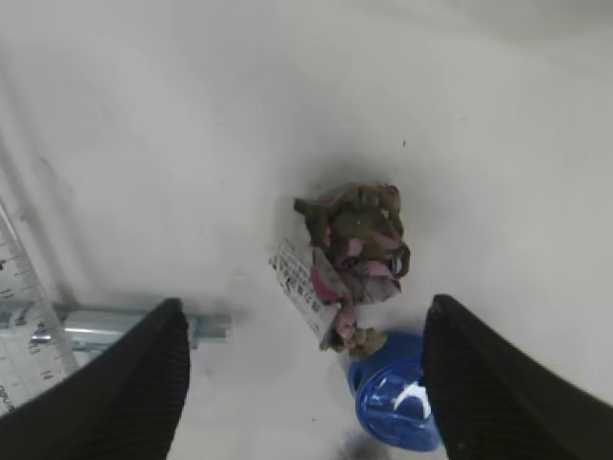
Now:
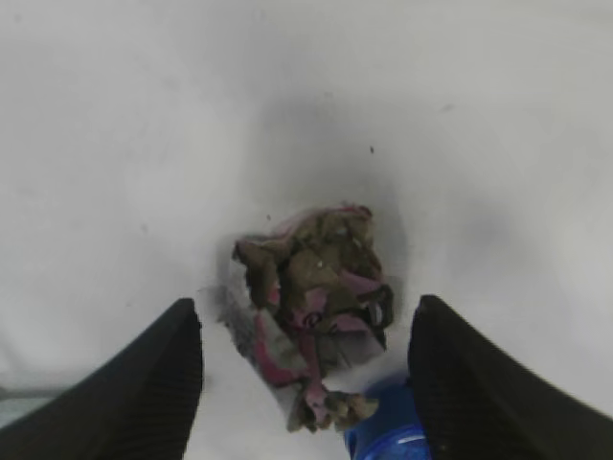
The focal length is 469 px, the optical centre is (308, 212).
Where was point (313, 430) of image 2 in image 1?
[338, 350]
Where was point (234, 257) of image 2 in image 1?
[295, 208]
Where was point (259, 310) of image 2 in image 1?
[314, 247]
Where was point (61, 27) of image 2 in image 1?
[191, 20]
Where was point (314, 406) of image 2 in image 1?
[345, 328]
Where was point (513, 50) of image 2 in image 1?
[514, 83]
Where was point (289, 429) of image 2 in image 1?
[320, 348]
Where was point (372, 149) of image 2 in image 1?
[404, 143]
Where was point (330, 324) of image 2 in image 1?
[363, 267]
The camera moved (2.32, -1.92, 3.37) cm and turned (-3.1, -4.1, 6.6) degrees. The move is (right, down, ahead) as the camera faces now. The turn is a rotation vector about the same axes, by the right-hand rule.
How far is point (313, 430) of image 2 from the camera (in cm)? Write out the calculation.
Same point in image 1: (338, 350)
Lens distortion: small
Without the rotation = (338, 350) rotated by (3.1, 4.1, -6.6) degrees = (385, 318)
Disparity in y = 318 - 430 = -112 px
Pixels from centre = 318 - 212 = 106 px
Depth = (focal length * move down - pixels from centre * move ahead) / disparity = (469 * (-1.92) - 106 * 3.37) / (-112) = (-900.48 - 357.22) / (-112) = -1257.7 / (-112) = 11.2 cm
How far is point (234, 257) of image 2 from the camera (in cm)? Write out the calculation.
Same point in image 1: (295, 208)
Lens distortion: small
Without the rotation = (295, 208) rotated by (3.1, 4.1, -6.6) degrees = (327, 182)
Disparity in x = 327 - 234 = 93 px
Pixels from centre = 327 - 308 = 19 px
Depth = (focal length * move right - pixels from centre * move ahead) / disparity = (469 * 2.32 - 19 * 3.37) / 93 = (1088.08 - 64.03) / 93 = 1024.05 / 93 = 11.0 cm
